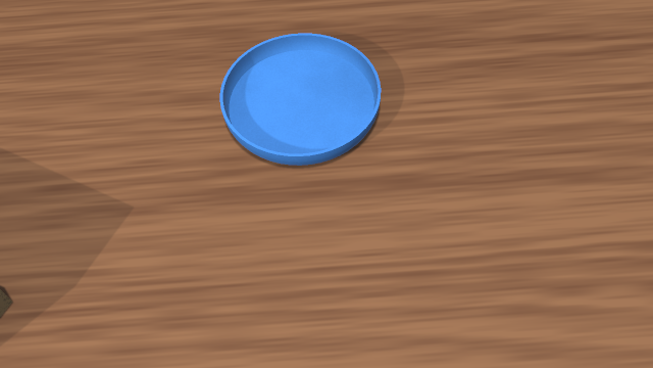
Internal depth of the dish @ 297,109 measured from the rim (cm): 0.8
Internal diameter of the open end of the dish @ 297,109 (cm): 7.0
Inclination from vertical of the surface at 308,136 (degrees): 90
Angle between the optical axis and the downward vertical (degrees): 33
